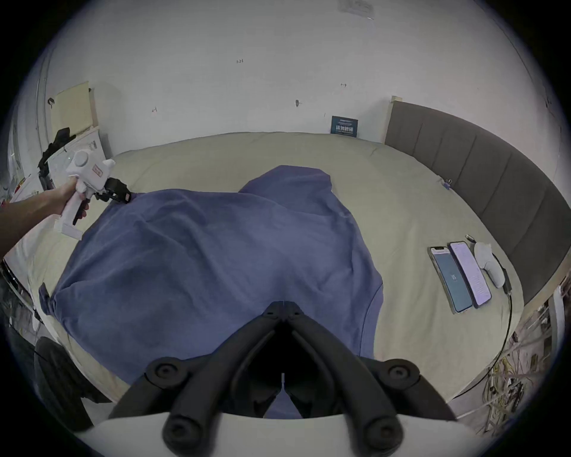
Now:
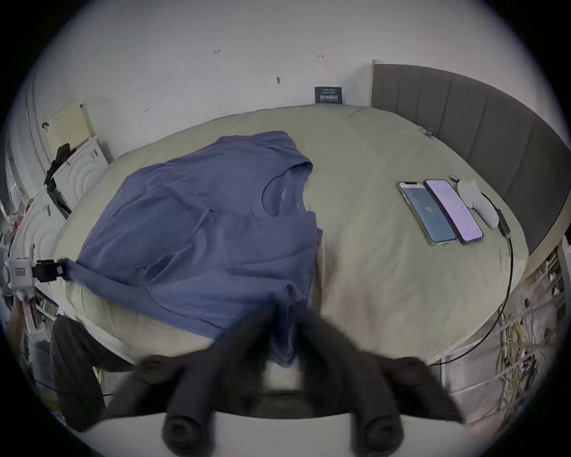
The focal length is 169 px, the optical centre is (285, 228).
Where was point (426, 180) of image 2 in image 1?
[450, 244]
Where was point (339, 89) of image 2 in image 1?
[355, 122]
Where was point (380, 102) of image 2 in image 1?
[396, 141]
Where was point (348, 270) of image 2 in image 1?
[397, 348]
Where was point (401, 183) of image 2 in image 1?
[432, 248]
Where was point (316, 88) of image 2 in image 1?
[333, 118]
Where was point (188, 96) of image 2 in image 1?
[201, 103]
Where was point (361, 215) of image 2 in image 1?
[404, 288]
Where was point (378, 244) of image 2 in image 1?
[419, 319]
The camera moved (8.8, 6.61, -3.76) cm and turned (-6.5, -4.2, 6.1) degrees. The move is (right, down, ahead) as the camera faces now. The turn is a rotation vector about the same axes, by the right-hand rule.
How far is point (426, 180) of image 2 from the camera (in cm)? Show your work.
Match in image 1: (450, 244)
Lens distortion: too large to triangulate
Estimated depth ≈ 27.0 cm
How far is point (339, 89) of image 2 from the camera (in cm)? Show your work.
Match in image 1: (355, 122)
Lens distortion: too large to triangulate
Estimated depth ≈ 80.4 cm
